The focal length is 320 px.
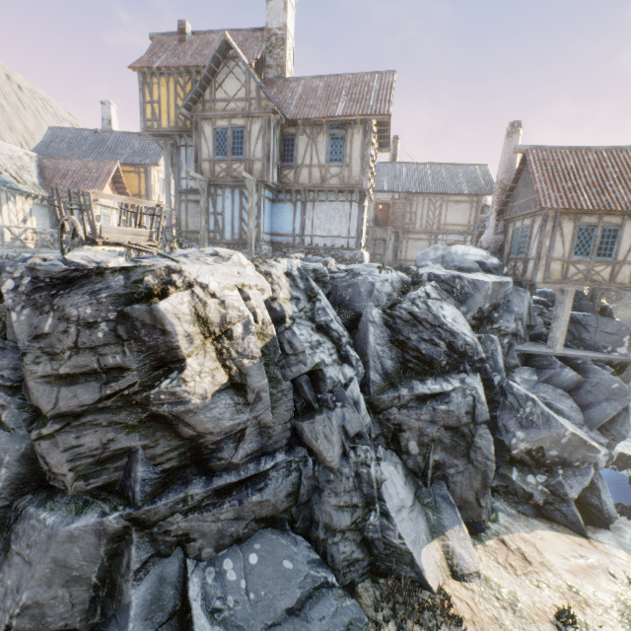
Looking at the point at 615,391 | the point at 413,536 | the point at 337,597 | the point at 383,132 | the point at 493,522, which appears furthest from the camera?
the point at 383,132

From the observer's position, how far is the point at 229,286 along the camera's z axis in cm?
677

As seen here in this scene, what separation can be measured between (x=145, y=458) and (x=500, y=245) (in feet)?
60.6

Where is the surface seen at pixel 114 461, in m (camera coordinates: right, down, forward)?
(-3.82, 2.79, 6.01)

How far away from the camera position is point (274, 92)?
16.8 m

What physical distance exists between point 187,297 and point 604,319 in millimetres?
18427

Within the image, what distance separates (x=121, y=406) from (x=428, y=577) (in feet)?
26.7

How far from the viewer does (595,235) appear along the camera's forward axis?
509 inches

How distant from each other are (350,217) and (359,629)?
15.2 metres

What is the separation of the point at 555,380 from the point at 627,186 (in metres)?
8.51

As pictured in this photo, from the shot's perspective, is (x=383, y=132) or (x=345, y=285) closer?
(x=345, y=285)

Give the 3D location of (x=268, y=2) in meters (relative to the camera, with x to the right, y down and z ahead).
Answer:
(-2.50, -16.68, 16.81)

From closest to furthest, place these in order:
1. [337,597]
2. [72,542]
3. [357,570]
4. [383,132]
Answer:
[72,542]
[337,597]
[357,570]
[383,132]

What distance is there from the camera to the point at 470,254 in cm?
1603

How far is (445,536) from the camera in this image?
28.6 ft

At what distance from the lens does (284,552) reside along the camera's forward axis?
705 centimetres

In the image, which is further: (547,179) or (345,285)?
(547,179)

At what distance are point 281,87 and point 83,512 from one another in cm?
1968

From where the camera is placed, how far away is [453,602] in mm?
7539

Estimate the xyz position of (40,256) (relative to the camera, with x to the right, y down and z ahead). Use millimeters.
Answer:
(-5082, -1086, 5840)

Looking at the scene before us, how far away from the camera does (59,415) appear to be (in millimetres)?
5492

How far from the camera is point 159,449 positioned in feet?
20.6
